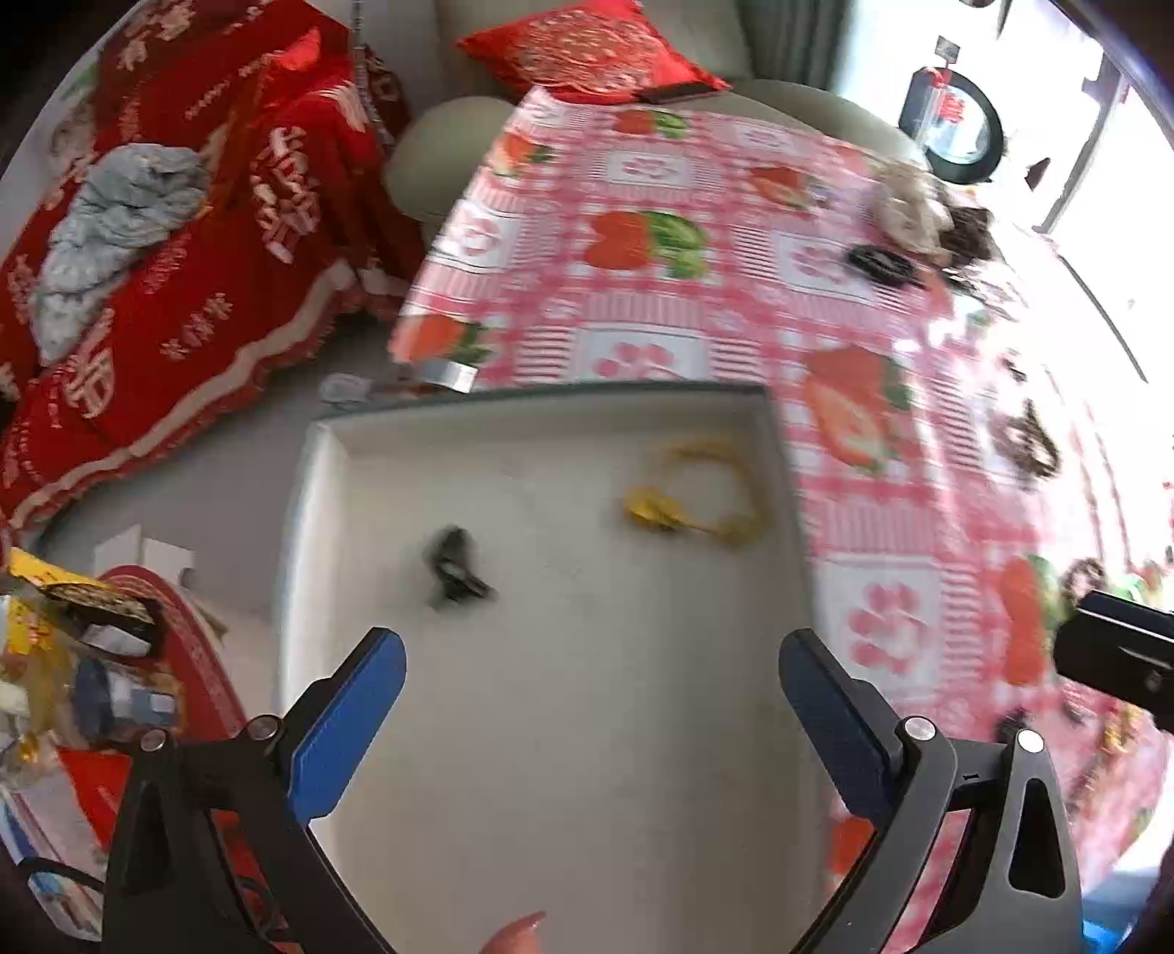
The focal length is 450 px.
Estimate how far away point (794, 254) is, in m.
0.265
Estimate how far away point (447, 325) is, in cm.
25.1
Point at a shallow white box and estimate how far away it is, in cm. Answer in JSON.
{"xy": [782, 470], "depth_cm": 17.4}
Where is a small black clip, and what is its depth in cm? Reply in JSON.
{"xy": [457, 563], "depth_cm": 18.0}
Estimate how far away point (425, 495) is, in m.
0.201
